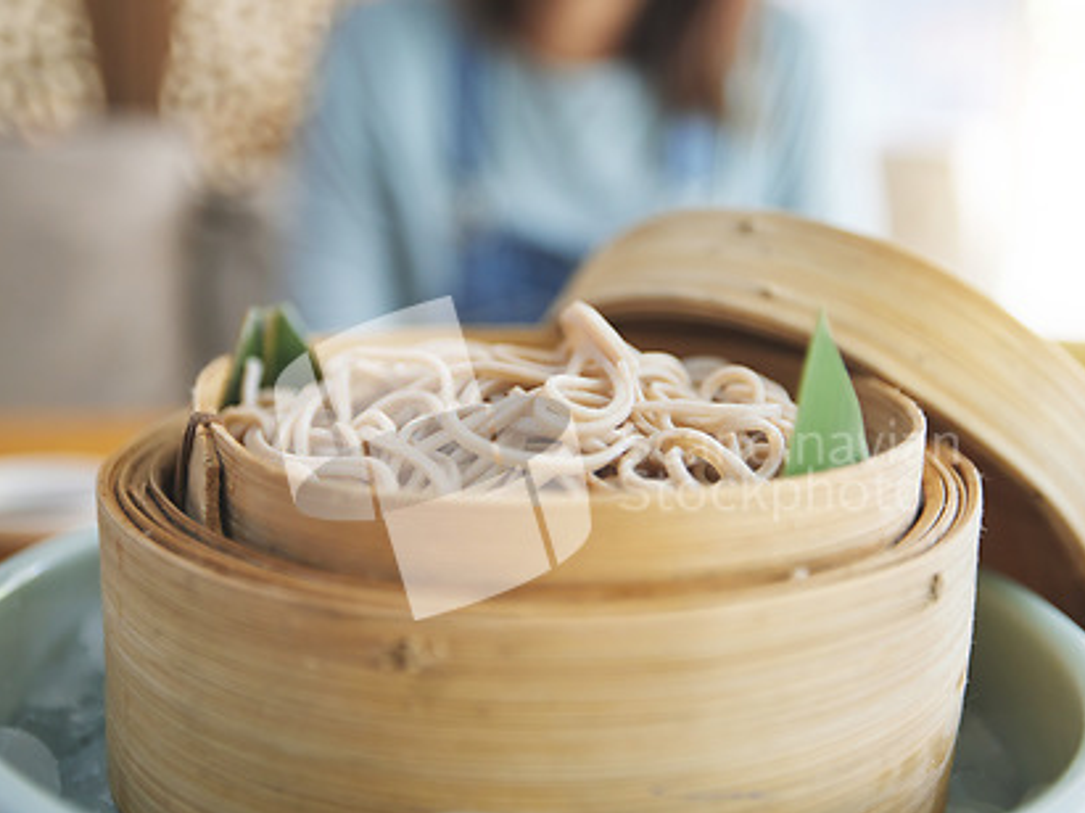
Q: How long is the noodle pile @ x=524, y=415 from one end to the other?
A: 12.1 centimeters
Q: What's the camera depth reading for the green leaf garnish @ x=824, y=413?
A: 34.0 centimeters
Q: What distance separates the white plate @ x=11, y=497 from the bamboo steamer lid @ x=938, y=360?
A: 33.7 centimeters
